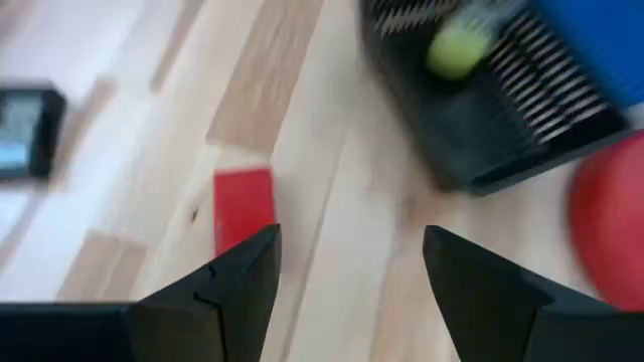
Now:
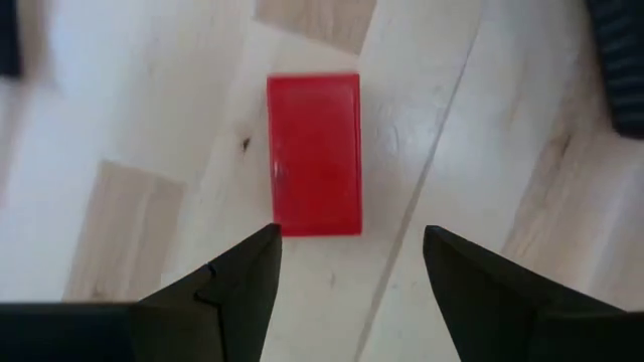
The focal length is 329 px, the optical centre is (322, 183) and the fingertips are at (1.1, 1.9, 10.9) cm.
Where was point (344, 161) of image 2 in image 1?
[265, 220]
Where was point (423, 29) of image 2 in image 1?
[310, 140]
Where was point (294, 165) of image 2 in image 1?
[231, 223]
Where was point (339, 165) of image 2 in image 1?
[261, 222]
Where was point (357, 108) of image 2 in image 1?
[271, 189]
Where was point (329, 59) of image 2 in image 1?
[252, 161]
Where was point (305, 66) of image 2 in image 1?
[237, 165]
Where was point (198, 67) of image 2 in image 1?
[167, 168]
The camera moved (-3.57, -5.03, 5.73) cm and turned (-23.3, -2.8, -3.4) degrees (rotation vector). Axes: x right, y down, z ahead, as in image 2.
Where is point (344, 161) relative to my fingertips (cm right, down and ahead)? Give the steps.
In image 1: (265, 220)
Lens distortion: small
Corrected for the turn = (265, 220) rotated by (23.3, 2.8, 3.4) degrees = (282, 80)
Shift in y = 80 - 161 = -81 px
Pixels from centre = 80 - 183 = -103 px
Depth = (focal length * move down - pixels from centre * move ahead) / shift = (329 * (-5.03) - (-103) * 5.73) / (-81) = (-1654.87 - (-590.19)) / (-81) = -1064.68 / (-81) = 13.1 cm
Right of the camera = (x - centre x) * depth / focal length = (344 - 322) * 13.1 / 329 = 0.9 cm
Down from the camera = (y - centre y) * depth / focal length = (161 - 183) * 13.1 / 329 = -0.9 cm
Offset = (right, down, depth) - fingertips = (0.9, -0.9, 13.1) - (1.1, 1.9, 10.9) = (-0.2, -2.8, 2.2) cm
If I closed now, would that point be between the fingertips? no
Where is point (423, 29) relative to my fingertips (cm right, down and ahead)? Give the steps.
In image 1: (310, 140)
Lens distortion: small
Corrected for the turn = (310, 140) rotated by (23.3, 2.8, 3.4) degrees = (333, -13)
Shift in x = 333 - 423 = -90 px
Pixels from centre = 333 - 322 = 11 px
Depth = (focal length * move right - pixels from centre * move ahead) / shift = (329 * (-3.57) - 11 * 5.73) / (-90) = (-1174.53 - 63.03) / (-90) = -1237.56 / (-90) = 13.8 cm
Right of the camera = (x - centre x) * depth / focal length = (423 - 322) * 13.8 / 329 = 4.2 cm
Down from the camera = (y - centre y) * depth / focal length = (29 - 183) * 13.8 / 329 = -6.5 cm
Offset = (right, down, depth) - fingertips = (4.2, -6.5, 13.8) - (1.1, 1.9, 10.9) = (3.1, -8.4, 2.9) cm
If I closed now, would that point be between the fingertips? no
